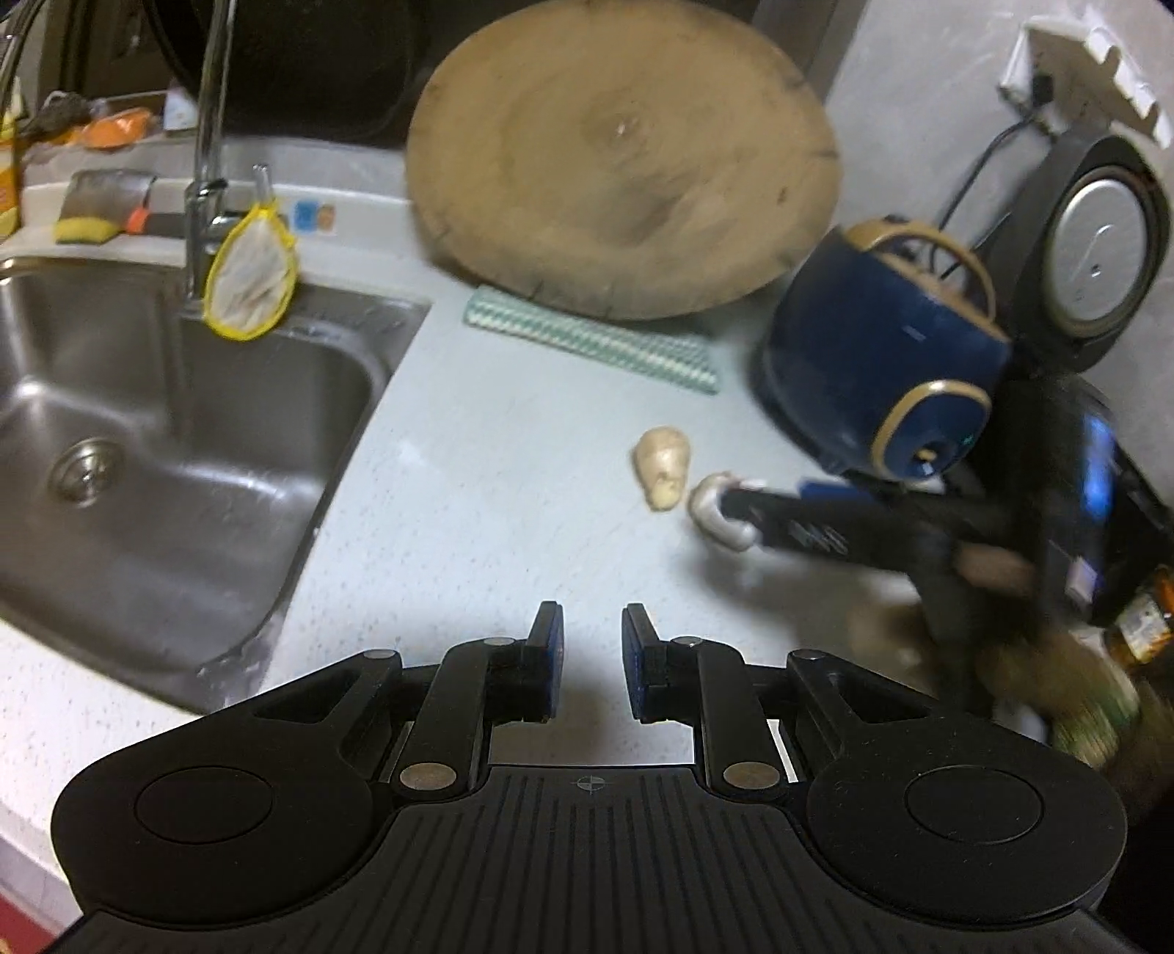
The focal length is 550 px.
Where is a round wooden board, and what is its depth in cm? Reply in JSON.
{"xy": [624, 155], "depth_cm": 42.1}
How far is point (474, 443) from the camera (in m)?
0.345
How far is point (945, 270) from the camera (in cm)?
48.7
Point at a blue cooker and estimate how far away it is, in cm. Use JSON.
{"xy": [881, 353], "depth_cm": 36.1}
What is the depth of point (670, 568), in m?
0.317
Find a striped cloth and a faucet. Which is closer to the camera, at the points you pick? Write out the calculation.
Striped cloth: at (595, 342), depth ≈ 45.9 cm
Faucet: at (210, 147), depth ≈ 32.7 cm
Comparison: 32.7 < 45.9
Closer: faucet
